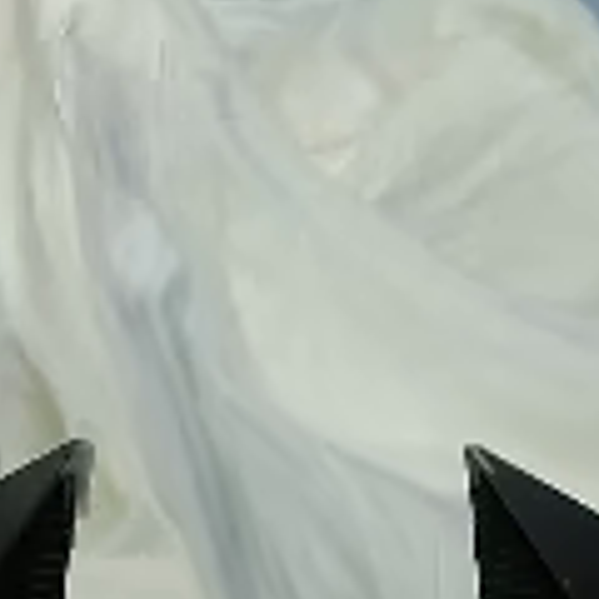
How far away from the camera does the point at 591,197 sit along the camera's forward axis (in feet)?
1.675

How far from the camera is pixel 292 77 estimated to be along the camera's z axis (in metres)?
0.618

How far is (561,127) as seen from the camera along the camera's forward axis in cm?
53.6

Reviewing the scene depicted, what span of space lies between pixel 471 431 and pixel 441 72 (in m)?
0.222

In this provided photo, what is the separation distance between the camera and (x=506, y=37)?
58.6 centimetres

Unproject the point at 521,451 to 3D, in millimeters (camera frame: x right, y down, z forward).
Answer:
(84, 58, 433)

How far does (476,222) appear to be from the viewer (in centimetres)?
52.1

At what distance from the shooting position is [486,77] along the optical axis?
571mm

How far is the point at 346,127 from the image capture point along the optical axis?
0.576 m

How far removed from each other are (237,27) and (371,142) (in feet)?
0.494

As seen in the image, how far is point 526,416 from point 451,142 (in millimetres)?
167

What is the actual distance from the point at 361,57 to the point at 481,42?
6.7cm

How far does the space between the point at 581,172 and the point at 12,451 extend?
11.04 inches

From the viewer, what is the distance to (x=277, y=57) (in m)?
0.635

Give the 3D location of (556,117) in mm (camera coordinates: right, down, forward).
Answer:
(120, -85, 541)

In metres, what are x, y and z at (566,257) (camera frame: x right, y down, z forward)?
(0.115, -0.018, 0.499)

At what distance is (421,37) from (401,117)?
0.060 meters

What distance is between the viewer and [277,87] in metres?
0.612
